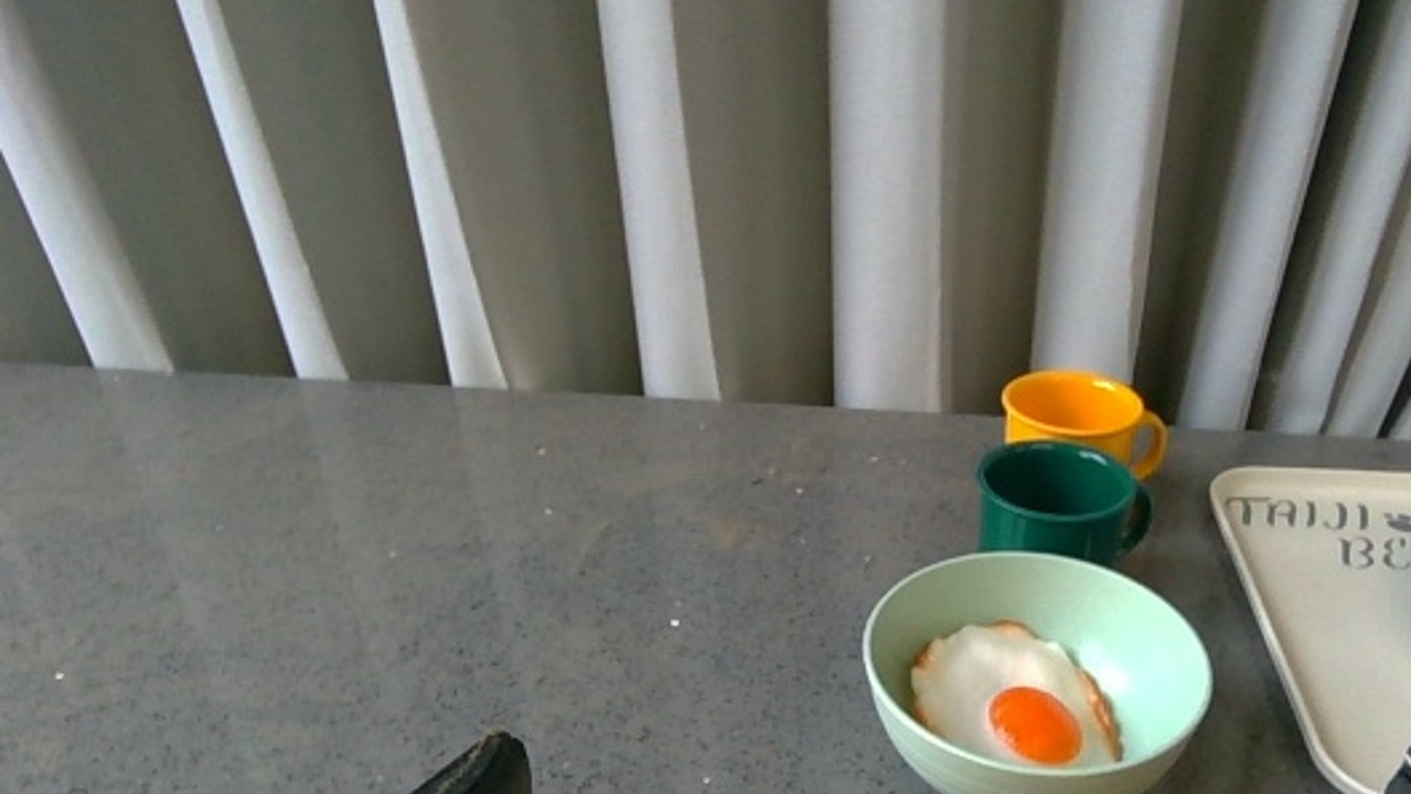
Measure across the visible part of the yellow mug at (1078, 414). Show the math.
True span ≈ 9.7 cm
Edge pixels: (1002, 394), (1167, 439)
Apparent span = √((1167 - 1002)² + (439 - 394)²) = 171 px
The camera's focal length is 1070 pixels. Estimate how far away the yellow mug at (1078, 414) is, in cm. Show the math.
Depth = focal length × true span / apparent span = 1070 × 9.7 / 171 = 60.7 cm
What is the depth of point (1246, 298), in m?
0.648
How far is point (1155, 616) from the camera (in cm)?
43.4
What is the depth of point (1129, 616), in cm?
44.6
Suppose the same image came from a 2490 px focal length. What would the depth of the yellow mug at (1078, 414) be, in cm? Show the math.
Depth = focal length × true span / apparent span = 2490 × 9.7 / 171 = 141.2 cm
